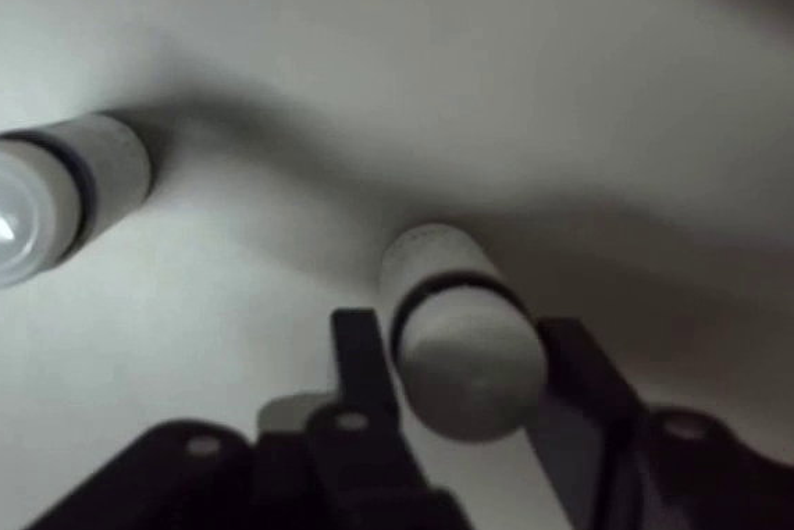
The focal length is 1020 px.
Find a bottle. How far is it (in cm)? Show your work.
Pixel: (32, 189)
Opposite edges: (7, 132), (63, 260)
Apparent size = √((63 - 7)² + (260 - 132)²) = 140 px
Physical size ≈ 2.2 cm
Distance from the camera = focal length × physical size / apparent size = 1020 × 2.2 / 140 = 16.0 cm
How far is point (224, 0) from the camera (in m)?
0.218
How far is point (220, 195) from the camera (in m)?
0.227
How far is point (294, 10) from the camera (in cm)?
21.8
